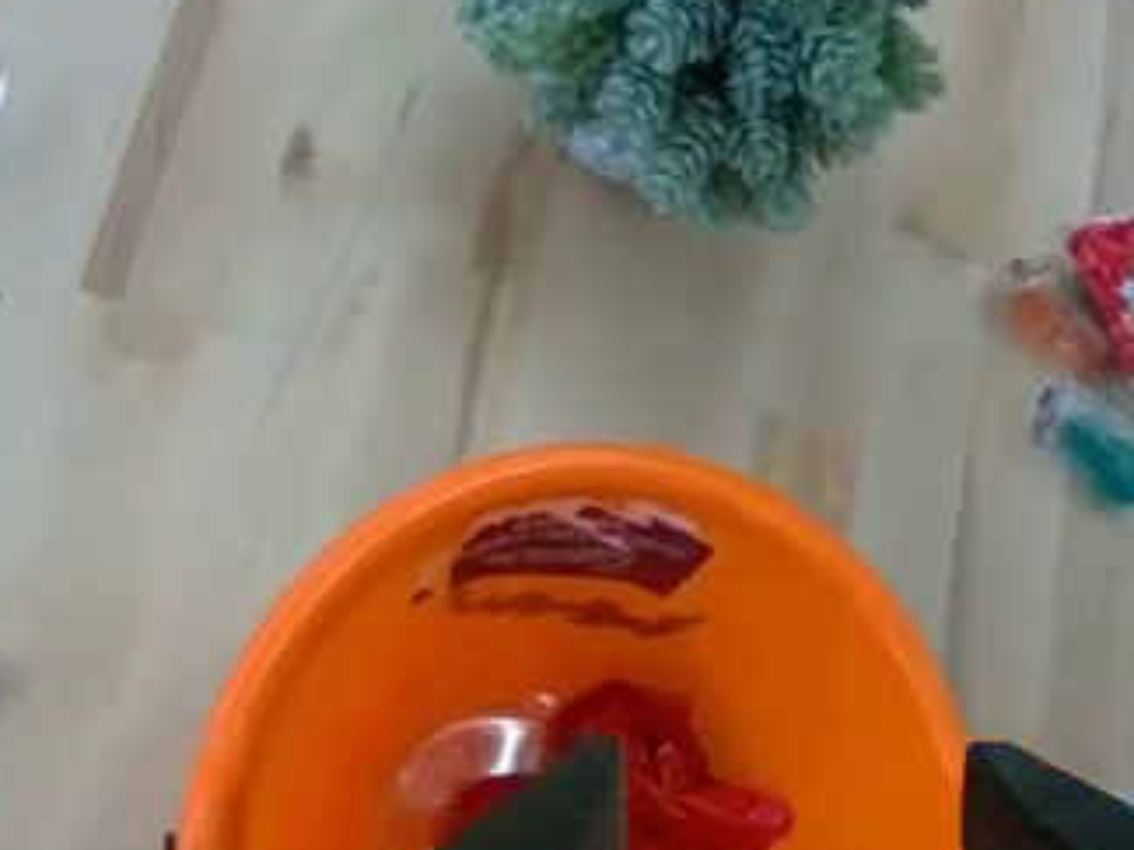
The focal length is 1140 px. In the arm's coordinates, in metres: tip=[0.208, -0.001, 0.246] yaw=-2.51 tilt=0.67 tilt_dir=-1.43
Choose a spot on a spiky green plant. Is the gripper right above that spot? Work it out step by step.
Spiky green plant: at (705, 54)
Going straight down, the gripper lands at: (442, 837)
Error right in the picture ≈ 0.046 m
Error up in the picture ≈ 0.203 m
Picture right, in the arm's axes = (cos(yaw), sin(yaw)) = (cos(-2.51), sin(-2.51)) = (-0.807, -0.590)
Picture up, in the arm's axes = (-sin(yaw), cos(yaw)) = (0.590, -0.807)
Move = error right × picture right + error up × picture up = 0.046 × (-0.807, -0.590) + 0.203 × (0.590, -0.807) = (0.083, -0.191) m
New position = tip + move = (0.208, -0.001) + (0.083, -0.191) = (0.291, -0.192) m
Length of the move = √(0.083² + (-0.191)²) = 0.208 m
Lined up (within 0.02 m)? 0.208 ≥ 0.02, so no
